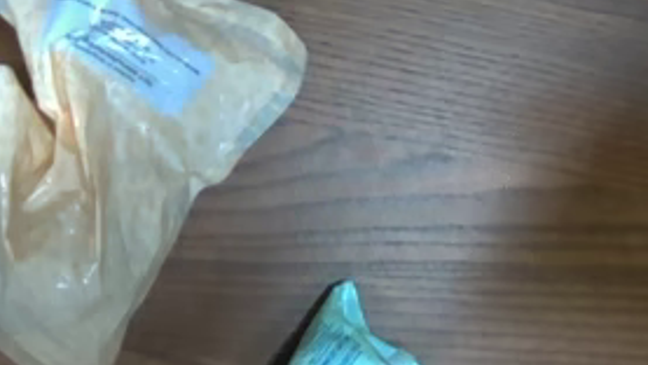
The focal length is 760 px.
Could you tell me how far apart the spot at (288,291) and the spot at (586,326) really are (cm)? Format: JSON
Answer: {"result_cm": 15.2}
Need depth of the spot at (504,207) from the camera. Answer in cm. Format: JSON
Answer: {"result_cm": 38.2}
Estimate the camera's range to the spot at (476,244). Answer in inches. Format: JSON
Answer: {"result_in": 15.0}
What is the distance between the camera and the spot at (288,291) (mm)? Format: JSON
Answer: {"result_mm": 371}
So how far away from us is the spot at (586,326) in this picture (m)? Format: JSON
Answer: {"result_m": 0.384}
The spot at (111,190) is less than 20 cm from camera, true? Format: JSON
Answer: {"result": false}
